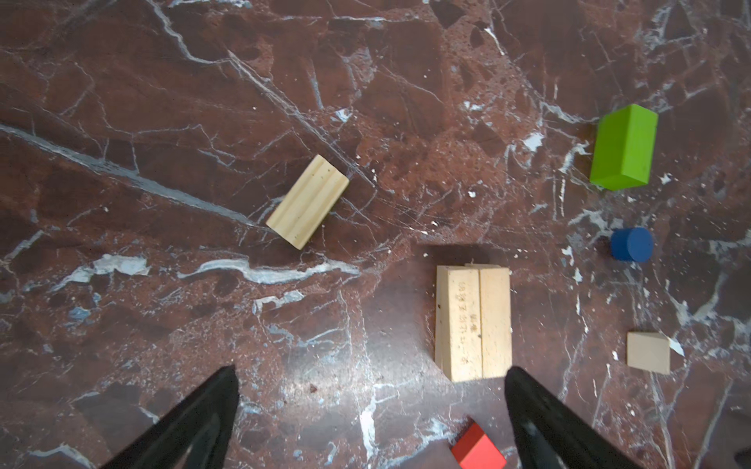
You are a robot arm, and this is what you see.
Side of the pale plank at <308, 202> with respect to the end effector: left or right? Left
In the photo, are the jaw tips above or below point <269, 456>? Above
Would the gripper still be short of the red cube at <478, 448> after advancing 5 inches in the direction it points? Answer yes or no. No
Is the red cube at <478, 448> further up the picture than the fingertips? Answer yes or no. No
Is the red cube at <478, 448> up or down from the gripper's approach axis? Down
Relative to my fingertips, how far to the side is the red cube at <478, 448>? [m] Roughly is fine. Right: 0.08 metres
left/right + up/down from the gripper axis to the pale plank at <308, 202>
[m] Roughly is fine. Left: 0.04 metres / up: 0.02 metres
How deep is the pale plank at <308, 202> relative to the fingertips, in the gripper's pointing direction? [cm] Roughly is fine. 12 centimetres
